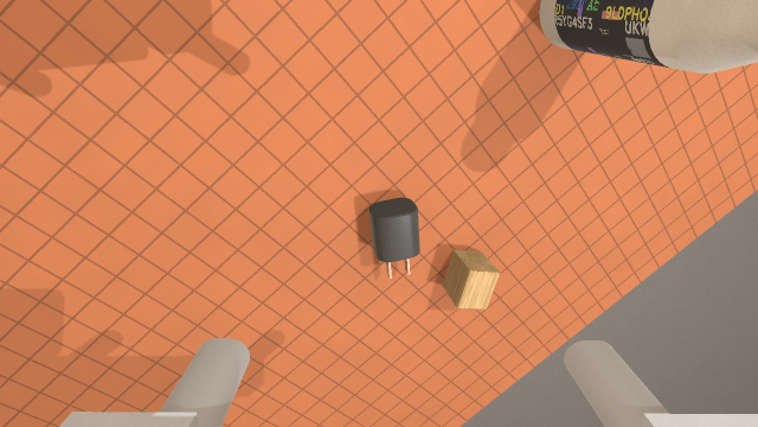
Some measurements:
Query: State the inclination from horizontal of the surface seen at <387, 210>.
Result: approx. 90°
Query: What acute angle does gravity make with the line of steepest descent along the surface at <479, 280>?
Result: approx. 90°
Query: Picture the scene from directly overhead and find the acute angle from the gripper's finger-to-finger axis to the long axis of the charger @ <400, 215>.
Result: approx. 84°
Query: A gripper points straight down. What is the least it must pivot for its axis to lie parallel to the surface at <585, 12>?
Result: approx. 0°
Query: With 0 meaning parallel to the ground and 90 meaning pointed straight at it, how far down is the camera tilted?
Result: approx. 60°
